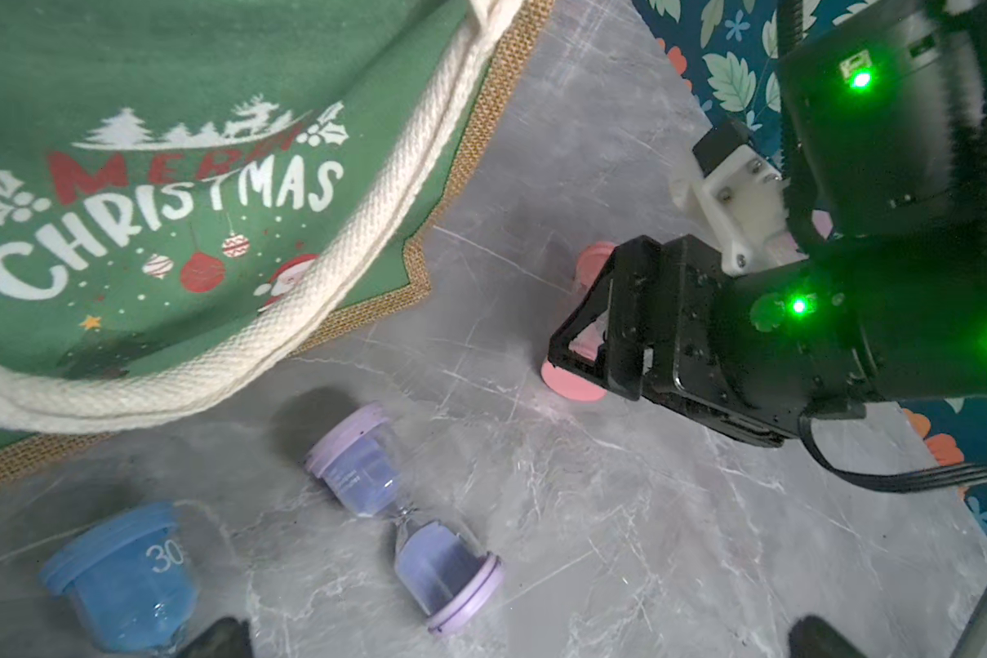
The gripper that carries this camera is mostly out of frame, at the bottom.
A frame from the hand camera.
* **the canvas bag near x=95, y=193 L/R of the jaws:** left
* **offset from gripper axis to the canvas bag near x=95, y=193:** 12.1 cm left, 5.2 cm up
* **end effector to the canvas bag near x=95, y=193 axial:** 9.1 cm
